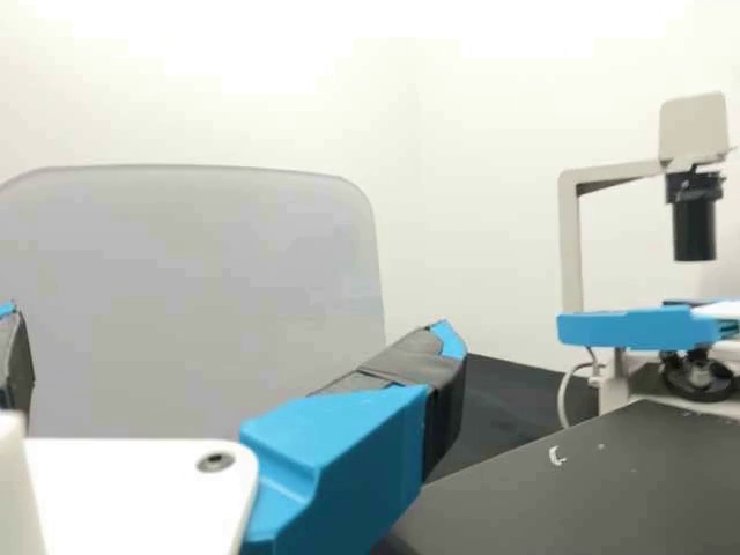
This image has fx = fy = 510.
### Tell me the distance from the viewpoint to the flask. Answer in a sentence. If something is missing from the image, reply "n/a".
n/a

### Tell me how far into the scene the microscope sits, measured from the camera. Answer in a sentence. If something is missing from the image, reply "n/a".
The distance between the lens and the microscope is 59.3 centimeters.

